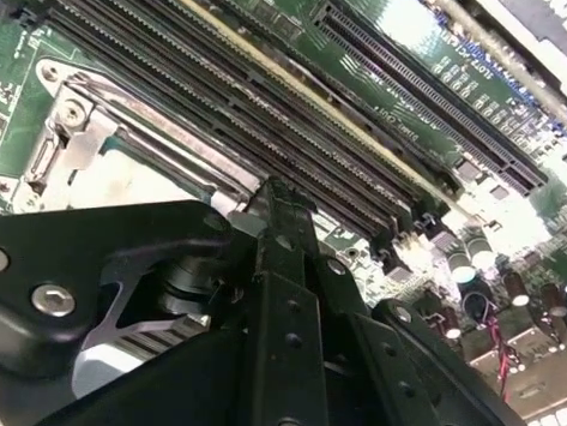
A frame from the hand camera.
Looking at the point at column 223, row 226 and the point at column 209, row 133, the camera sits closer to the point at column 223, row 226.
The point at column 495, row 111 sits 0.153 m from the camera.
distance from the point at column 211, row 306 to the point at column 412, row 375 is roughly 0.048 m
